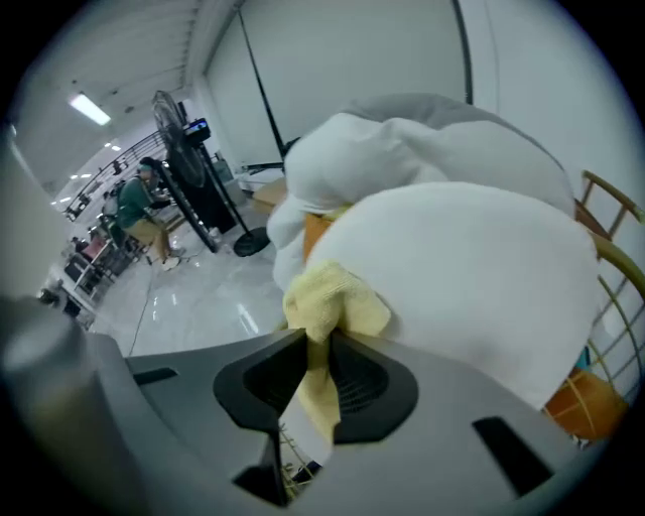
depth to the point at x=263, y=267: 1123 millimeters
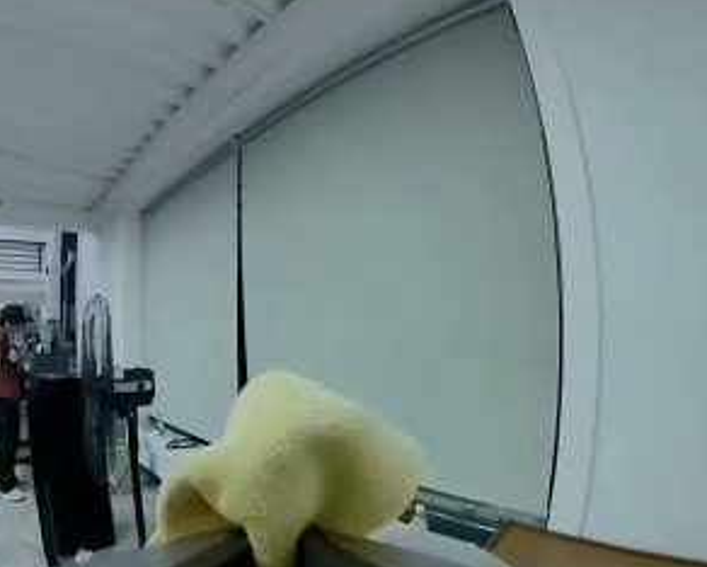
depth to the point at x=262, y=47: 1919 millimeters
